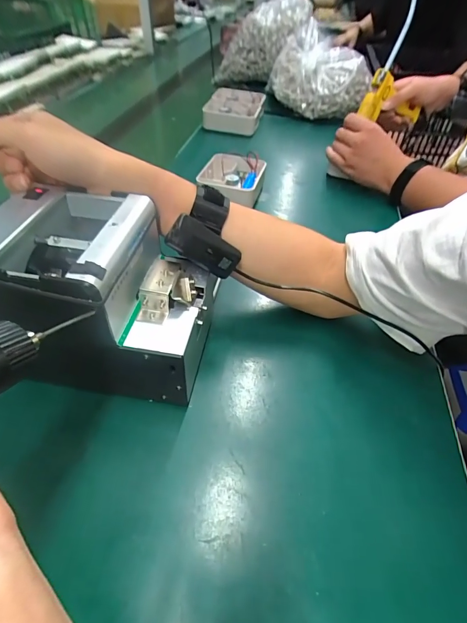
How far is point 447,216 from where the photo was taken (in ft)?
0.93

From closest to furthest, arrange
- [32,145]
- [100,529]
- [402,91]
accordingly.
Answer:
1. [100,529]
2. [32,145]
3. [402,91]

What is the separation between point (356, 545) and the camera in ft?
0.85

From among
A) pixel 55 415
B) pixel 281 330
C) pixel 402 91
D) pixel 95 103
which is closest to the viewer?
pixel 55 415

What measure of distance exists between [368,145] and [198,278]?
459 mm

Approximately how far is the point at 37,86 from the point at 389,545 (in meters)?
1.26

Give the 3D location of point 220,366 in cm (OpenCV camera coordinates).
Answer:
(-1.4, 5.9, 36.8)

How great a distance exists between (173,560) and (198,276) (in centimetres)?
23.4

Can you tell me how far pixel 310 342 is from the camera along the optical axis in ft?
1.29

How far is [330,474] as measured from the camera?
295mm

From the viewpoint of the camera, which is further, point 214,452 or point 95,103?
point 95,103

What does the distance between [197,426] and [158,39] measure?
1.72m

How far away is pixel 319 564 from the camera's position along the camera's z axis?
0.25 m

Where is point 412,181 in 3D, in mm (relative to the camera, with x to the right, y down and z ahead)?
(299, -217, 587)

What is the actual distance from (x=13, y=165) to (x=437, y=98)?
32.18 inches

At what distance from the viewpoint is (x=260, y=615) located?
229mm

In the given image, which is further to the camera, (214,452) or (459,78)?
(459,78)

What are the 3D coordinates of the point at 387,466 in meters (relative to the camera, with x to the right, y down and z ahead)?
(0.136, 0.136, 0.305)

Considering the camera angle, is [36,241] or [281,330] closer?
[36,241]

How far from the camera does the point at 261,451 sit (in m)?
0.31

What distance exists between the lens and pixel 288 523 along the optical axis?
0.27 meters

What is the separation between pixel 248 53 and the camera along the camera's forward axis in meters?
1.12

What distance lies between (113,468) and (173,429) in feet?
0.19
